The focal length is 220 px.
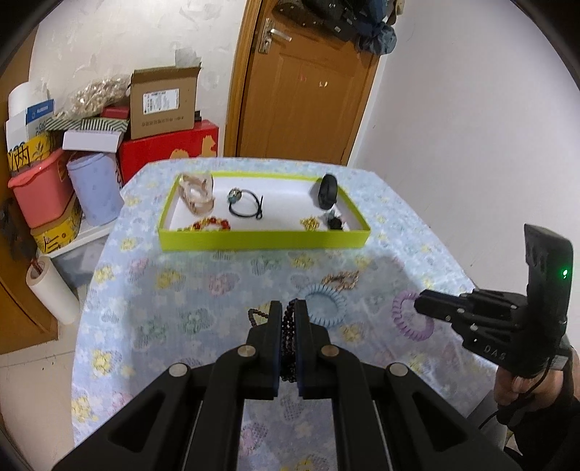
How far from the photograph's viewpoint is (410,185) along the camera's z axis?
1228 mm

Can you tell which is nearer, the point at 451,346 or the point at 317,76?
the point at 451,346

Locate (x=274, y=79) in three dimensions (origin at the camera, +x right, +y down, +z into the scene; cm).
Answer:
(-5.8, -78.1, 80.7)

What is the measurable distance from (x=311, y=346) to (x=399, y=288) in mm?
242

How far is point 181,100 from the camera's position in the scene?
0.59 metres

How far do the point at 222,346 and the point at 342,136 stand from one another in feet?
4.82

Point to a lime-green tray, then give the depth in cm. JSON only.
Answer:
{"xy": [261, 241], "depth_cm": 26.4}

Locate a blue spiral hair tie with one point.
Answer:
(326, 304)

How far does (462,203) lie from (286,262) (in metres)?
1.24

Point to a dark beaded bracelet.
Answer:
[288,333]

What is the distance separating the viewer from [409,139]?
111.5 centimetres

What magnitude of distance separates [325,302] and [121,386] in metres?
0.22

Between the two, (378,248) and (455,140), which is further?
(455,140)

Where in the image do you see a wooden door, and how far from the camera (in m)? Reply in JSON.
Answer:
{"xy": [305, 91], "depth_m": 0.934}

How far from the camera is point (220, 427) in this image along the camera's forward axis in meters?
0.04

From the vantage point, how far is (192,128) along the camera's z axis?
0.69 m

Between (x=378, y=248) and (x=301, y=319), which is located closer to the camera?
(x=301, y=319)

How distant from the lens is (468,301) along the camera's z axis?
156mm

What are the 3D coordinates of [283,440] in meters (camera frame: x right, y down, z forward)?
(-0.003, 0.150, 0.126)

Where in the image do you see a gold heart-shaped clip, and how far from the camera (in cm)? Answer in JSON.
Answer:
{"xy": [341, 281], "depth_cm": 26.1}

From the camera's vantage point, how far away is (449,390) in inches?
6.44

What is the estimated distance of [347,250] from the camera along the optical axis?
30.7 centimetres
